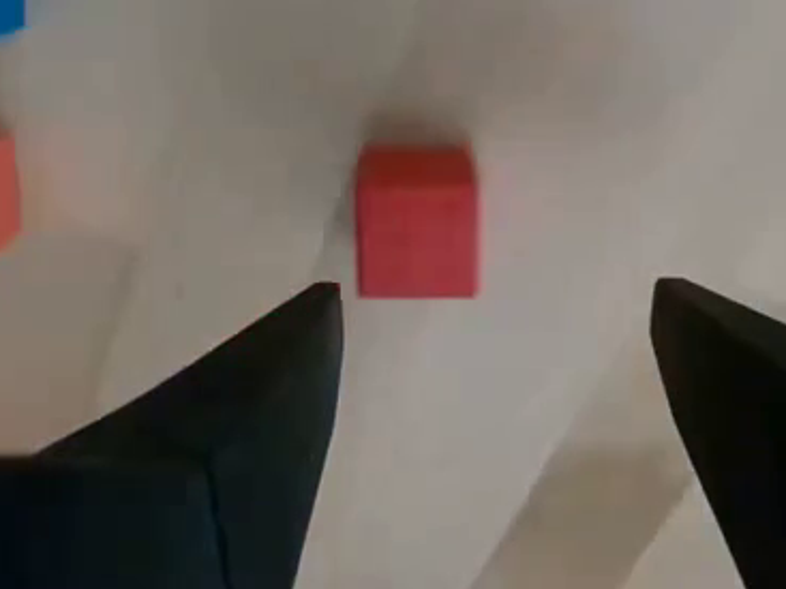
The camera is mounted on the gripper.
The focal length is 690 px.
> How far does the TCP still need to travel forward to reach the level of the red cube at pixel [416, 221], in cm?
The red cube at pixel [416, 221]: 5.6 cm.
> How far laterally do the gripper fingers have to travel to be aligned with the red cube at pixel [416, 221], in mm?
From here, 13 mm left.
